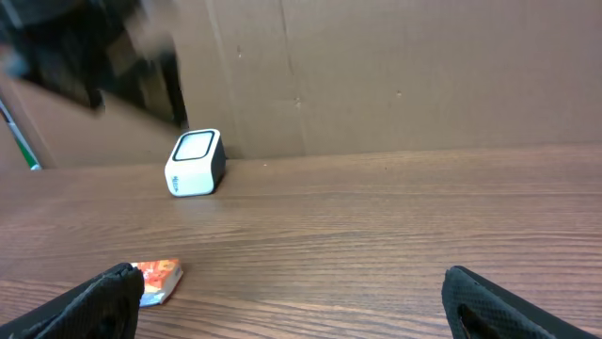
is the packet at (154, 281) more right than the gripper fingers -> no
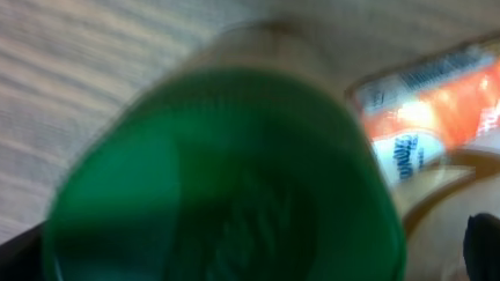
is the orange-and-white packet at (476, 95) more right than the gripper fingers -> yes
